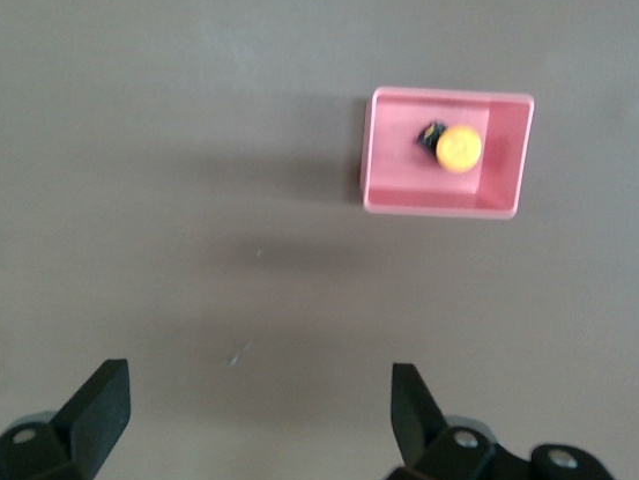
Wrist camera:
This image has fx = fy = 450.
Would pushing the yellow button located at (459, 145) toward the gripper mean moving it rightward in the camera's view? no
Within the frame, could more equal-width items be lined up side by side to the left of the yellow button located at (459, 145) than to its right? yes
